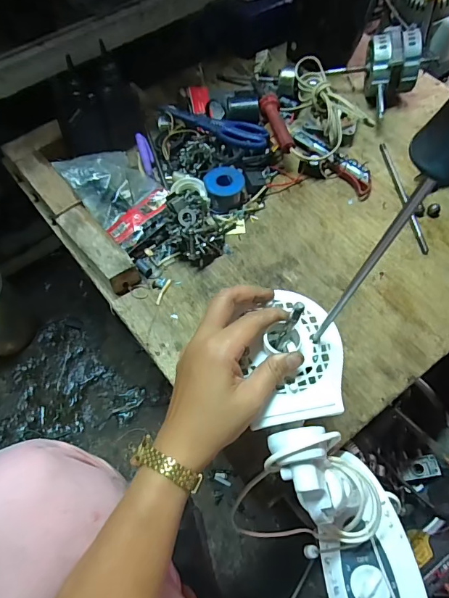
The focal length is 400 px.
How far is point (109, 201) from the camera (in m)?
0.535
